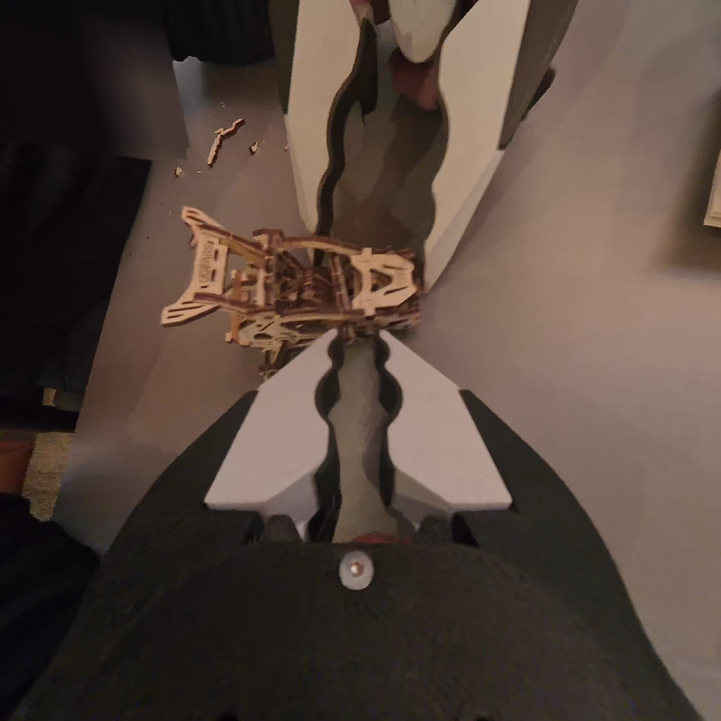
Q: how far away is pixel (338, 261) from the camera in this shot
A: 15cm
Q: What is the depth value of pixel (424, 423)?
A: 8cm
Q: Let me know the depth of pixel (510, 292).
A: 14cm
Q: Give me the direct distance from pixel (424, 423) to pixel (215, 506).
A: 5cm
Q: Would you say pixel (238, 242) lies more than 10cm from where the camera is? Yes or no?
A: Yes
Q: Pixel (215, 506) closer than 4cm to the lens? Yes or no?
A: No
